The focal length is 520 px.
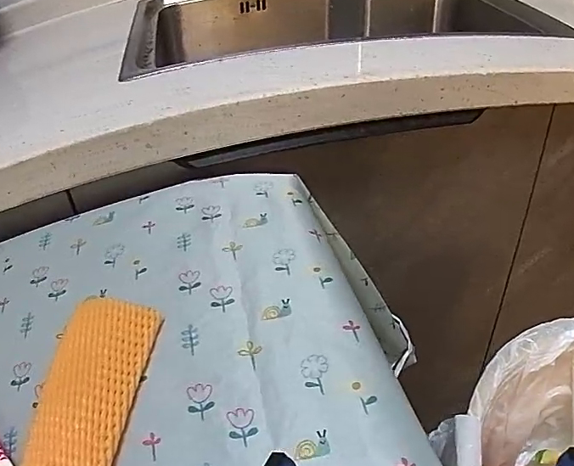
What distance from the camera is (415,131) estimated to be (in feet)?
1.667

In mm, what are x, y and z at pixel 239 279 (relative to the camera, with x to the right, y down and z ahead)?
(-32, 31, 356)

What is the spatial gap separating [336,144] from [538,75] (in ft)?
0.714

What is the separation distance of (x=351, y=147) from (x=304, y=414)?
30.1 cm

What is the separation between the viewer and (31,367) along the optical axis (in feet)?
1.045

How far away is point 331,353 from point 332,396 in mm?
30

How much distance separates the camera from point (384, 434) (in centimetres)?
25.0

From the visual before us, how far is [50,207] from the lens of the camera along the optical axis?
0.452m

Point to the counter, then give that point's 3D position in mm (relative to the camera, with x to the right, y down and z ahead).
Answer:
(335, 413), at (24, 95, 264)

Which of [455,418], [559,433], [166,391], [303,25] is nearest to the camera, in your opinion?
[455,418]

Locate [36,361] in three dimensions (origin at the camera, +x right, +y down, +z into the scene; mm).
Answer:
(-175, 77, 321)

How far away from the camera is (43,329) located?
1.127 ft

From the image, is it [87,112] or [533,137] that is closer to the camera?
[87,112]

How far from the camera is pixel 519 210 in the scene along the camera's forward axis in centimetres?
61.1

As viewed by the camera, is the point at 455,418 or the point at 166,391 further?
the point at 166,391

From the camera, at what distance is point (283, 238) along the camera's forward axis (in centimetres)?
38.5

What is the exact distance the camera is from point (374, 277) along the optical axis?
0.624 m

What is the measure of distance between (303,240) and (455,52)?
11.00 inches
